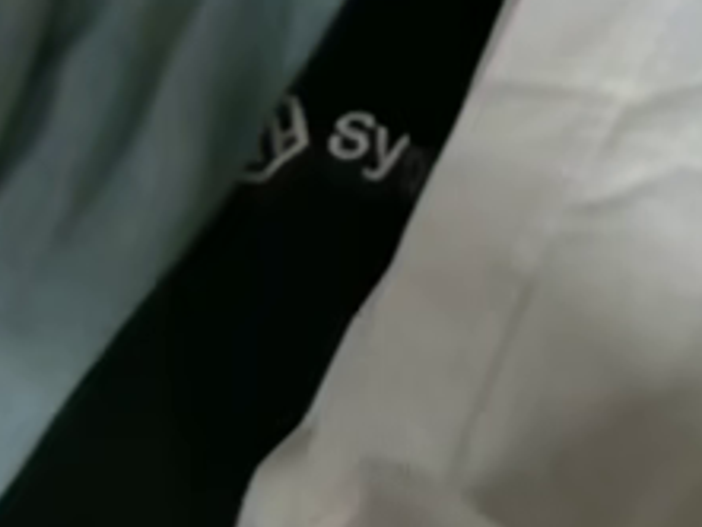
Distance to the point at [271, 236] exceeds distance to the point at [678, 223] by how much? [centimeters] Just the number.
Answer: 2.8
